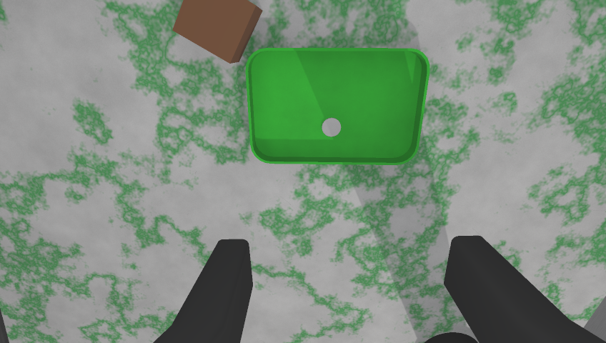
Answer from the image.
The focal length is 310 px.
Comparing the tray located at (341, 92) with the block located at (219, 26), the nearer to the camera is the block.
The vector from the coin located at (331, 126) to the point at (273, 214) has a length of 12.4 centimeters.
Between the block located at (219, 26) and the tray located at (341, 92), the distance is 12.7 centimeters.
